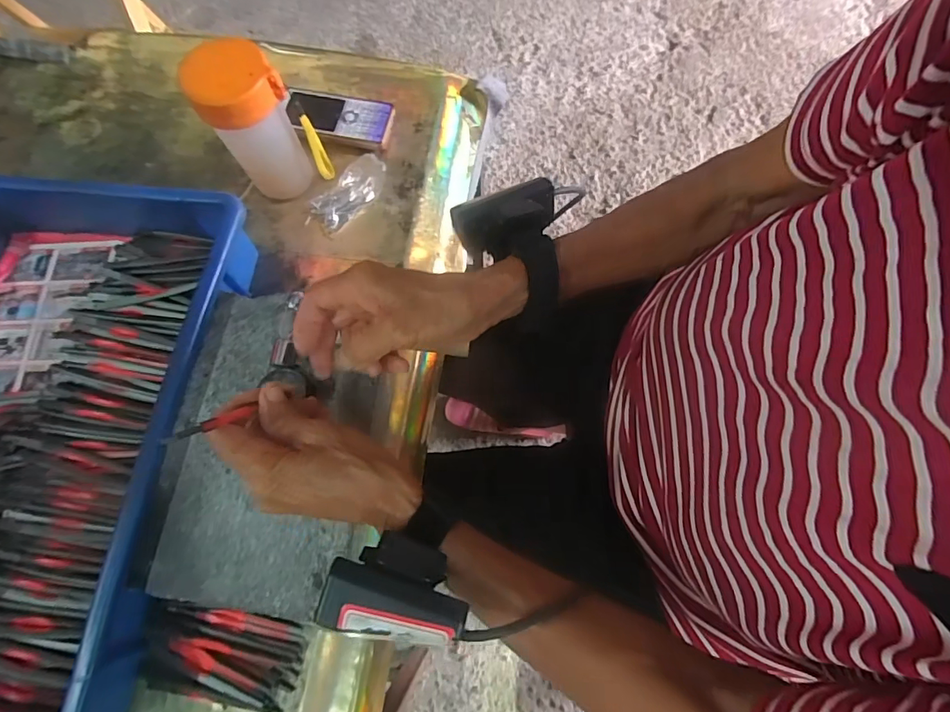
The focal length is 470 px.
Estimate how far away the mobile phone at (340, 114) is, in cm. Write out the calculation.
Opposite edges: (287, 107), (391, 126)
Actual size parallel to the image plane ~ 11.4 cm
Size in the image = sqrt((391 - 287)**2 + (126 - 107)**2) = 106 px
Depth = focal length * actual size / size in the image = 470 * 11.4 / 106 = 50.5 cm
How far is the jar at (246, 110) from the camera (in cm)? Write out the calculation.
Opposite edges: (199, 44), (307, 190)
Actual size parallel to the image plane ~ 16.6 cm
Size in the image = sqrt((307 - 199)**2 + (190 - 44)**2) = 182 px
Depth = focal length * actual size / size in the image = 470 * 16.6 / 182 = 42.9 cm
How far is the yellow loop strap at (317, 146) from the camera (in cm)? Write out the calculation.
Opposite edges: (301, 113), (330, 180)
Actual size parallel to the image plane ~ 7.0 cm
Size in the image = sqrt((330 - 301)**2 + (180 - 113)**2) = 73 px
Depth = focal length * actual size / size in the image = 470 * 7.0 / 73 = 45.1 cm
